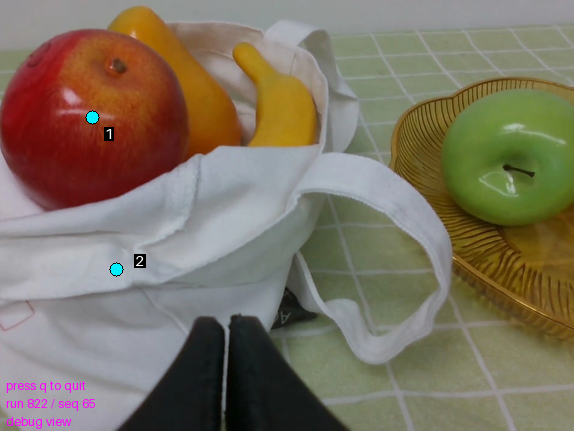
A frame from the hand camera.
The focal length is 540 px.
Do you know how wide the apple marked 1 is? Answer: 0.075 metres
